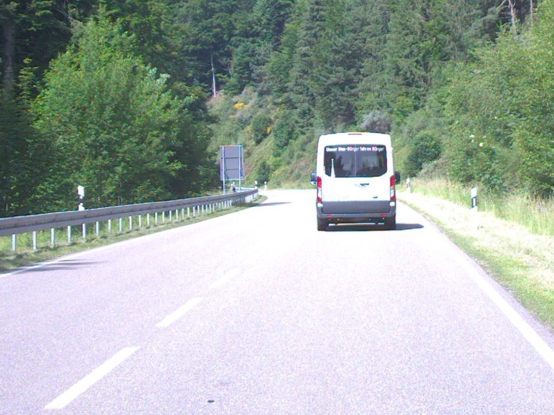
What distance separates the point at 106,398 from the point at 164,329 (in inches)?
209

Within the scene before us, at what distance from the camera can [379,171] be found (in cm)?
4384

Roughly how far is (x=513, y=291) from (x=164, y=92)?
55.2 m

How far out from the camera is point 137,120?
71.0 meters

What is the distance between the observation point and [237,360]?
1462cm

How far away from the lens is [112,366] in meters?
14.3

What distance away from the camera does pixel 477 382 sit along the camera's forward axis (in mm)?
13020

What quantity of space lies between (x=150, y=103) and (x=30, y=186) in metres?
20.2

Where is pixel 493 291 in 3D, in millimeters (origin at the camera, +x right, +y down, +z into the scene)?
(2683, 1037, 22191)

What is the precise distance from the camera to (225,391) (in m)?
12.6

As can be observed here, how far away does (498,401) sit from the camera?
39.1ft

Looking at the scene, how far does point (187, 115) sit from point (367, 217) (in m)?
33.5

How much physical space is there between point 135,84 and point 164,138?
7098mm

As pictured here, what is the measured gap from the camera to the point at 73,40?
262 ft

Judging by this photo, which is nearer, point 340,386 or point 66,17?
point 340,386

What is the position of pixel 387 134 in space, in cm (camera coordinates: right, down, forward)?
(271, -180, 4394)

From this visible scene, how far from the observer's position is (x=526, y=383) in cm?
1282

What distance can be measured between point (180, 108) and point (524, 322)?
195ft

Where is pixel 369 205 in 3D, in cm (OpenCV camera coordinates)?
(224, -5, 4359)
